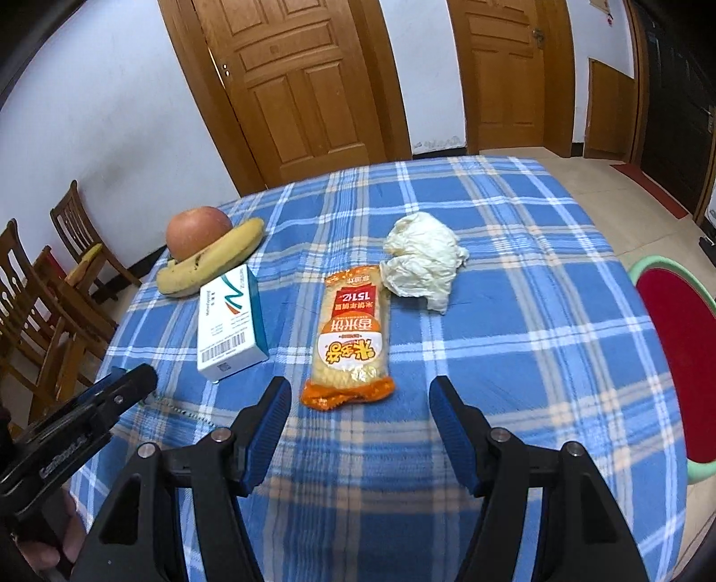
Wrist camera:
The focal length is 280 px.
<question>What distance separates pixel (414, 350) from the camera?</question>
<answer>0.158 m</answer>
<question>Which one's nearer, pixel (343, 109) or pixel (409, 349)?</question>
<answer>pixel (409, 349)</answer>
<question>Please report the distance between the lens and pixel (185, 301).</question>
<answer>0.244 m</answer>
<question>Roughly how far is pixel (409, 349) from pixel (320, 503) in the actual scene?</question>
<answer>0.101 m</answer>
<question>How far back from the lens is pixel (321, 521)?</question>
<answer>0.108 m</answer>
<question>how about pixel (320, 503), is it farther than 0.2 m from the camera</question>
<answer>no</answer>
<question>Say the depth of pixel (130, 307).</question>
<answer>0.279 m</answer>
<question>how far between pixel (185, 301) and pixel (414, 350)</question>
<answer>0.230 m</answer>
